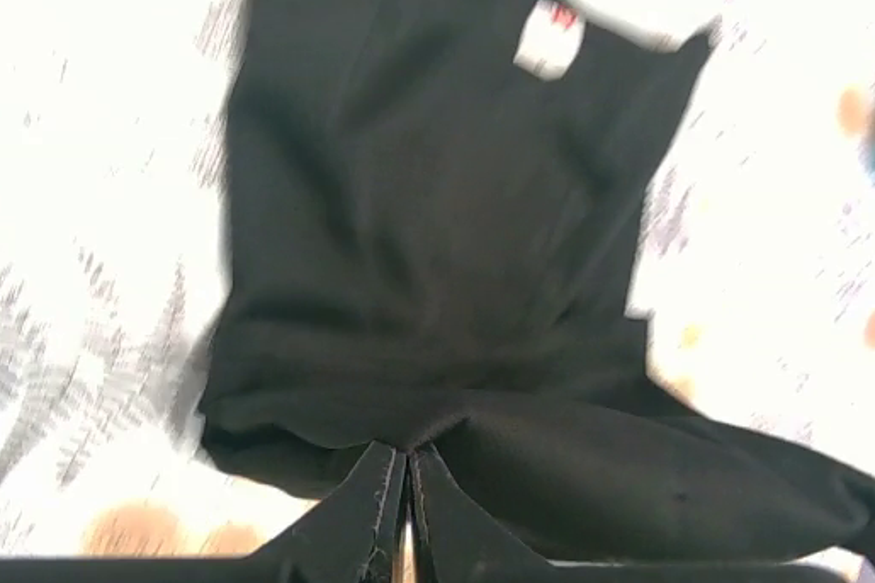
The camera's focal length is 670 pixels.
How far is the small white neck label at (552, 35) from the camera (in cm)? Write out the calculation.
Real span ≈ 3.8 cm
Edges: (533, 74), (567, 7)
Span in the image = √((567 − 533)² + (74 − 7)²) = 75 px
Distance from the camera = focal length × real span ÷ span in the image = 670 × 3.8 ÷ 75 = 33.9 cm
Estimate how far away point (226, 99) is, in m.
0.253
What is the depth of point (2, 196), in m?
0.222
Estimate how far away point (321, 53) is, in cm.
26.8
